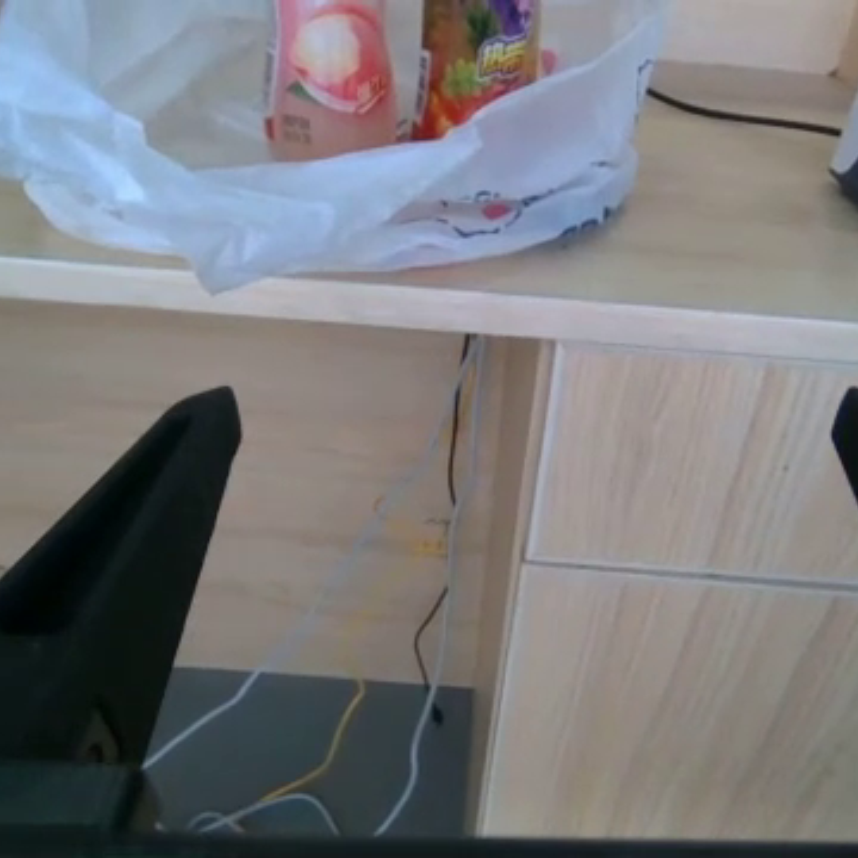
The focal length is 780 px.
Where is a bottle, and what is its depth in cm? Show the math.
Location: (330, 58)
Edge pixels: (270, 81), (394, 81)
Size in pixels = 394 - 270 = 124 px
Actual size ~ 6.3 cm
Depth = focal length * actual size / size in pixels = 780 * 6.3 / 124 = 39.6 cm
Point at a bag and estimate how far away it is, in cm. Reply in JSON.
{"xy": [394, 203], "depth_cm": 31.8}
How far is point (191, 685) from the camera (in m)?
1.283
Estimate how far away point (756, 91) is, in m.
0.601
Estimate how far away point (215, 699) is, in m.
1.271
